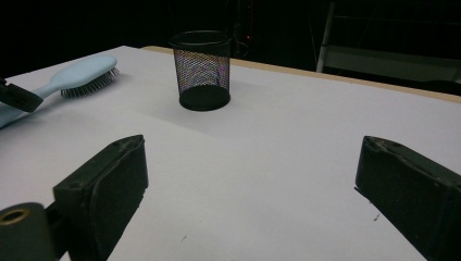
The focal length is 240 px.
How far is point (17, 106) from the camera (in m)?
0.312
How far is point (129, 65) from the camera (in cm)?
52.5
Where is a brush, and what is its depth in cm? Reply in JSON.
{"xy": [87, 76], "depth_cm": 39.2}
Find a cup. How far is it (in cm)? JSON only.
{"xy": [200, 46], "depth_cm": 29.8}
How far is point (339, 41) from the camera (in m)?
1.928
